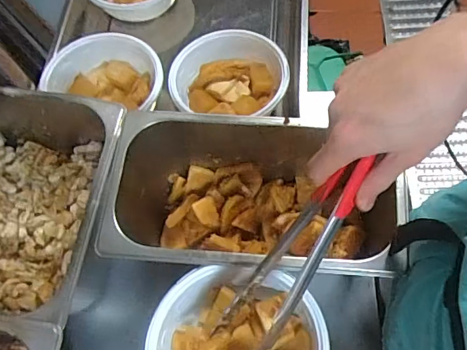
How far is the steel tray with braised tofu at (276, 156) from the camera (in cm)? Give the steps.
Edges: (105, 182), (397, 204)
Physical size ≈ 35.1 cm
Size in pixels = sqrt((397 - 105)^2 + (204 - 182)^2) = 293 px
Focal length ≈ 450 px
Depth = focal length * physical size / size in pixels = 450 * 35.1 / 293 = 53.9 cm
